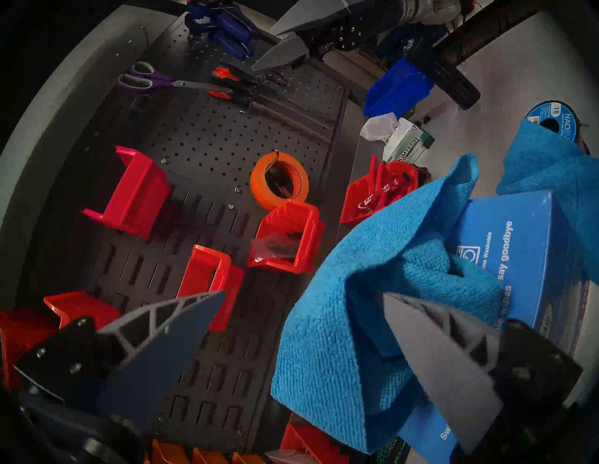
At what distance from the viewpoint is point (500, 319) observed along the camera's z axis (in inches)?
4.44

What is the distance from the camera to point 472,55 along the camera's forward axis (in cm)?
47.3

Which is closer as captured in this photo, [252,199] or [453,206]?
[453,206]

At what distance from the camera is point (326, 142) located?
1.860 ft

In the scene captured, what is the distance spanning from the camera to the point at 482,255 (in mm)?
138

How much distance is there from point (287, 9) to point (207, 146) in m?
0.310

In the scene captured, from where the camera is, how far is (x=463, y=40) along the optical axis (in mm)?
543

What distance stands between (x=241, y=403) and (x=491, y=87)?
845 millimetres

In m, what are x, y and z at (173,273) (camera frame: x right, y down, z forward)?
(-0.224, 0.074, 0.391)

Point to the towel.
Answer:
[324, 324]

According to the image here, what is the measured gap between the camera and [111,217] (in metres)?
0.255

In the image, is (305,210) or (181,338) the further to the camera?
(305,210)

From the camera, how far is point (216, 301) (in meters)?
0.099

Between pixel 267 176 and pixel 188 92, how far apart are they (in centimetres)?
26.0

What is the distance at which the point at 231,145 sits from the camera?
18.66 inches

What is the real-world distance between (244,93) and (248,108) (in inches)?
1.29

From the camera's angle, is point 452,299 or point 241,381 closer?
point 452,299

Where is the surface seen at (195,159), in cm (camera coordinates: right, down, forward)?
(-20.7, -14.7, 44.0)
